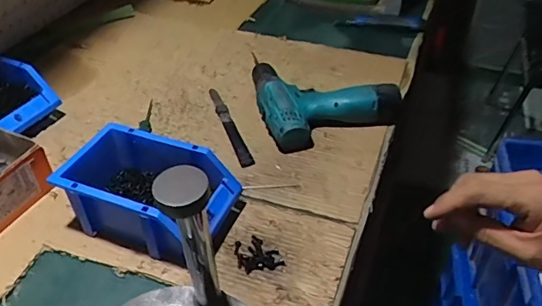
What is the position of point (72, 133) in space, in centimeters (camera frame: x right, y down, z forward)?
(-29.1, -2.8, 68.4)

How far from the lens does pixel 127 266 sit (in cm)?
51.8

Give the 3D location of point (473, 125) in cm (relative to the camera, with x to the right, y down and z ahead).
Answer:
(70.2, -9.7, 161.2)

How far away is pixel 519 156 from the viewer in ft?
2.653

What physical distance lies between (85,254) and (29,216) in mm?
102

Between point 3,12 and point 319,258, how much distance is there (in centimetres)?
69.3

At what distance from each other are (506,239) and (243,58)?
53.5cm

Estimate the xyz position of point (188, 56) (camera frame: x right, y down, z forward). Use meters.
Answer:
(-0.144, -0.166, 0.805)

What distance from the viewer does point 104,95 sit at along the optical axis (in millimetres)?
733

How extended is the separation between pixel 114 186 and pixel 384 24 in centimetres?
56.5

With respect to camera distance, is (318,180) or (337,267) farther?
(318,180)

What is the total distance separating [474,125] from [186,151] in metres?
1.338

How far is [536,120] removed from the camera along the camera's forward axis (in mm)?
1672

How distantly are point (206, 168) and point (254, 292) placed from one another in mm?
155

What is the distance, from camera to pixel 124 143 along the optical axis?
1.884 ft

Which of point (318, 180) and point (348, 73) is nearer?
point (318, 180)

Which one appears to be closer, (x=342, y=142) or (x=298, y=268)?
(x=298, y=268)

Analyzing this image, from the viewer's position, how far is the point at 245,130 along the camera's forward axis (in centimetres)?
67.9

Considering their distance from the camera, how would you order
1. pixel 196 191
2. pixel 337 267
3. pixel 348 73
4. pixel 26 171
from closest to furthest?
pixel 196 191, pixel 337 267, pixel 26 171, pixel 348 73

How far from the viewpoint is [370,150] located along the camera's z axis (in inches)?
25.52

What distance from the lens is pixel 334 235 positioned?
21.24 inches

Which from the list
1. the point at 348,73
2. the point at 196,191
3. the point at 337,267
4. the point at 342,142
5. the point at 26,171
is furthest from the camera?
the point at 348,73

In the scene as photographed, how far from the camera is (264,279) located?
499 mm
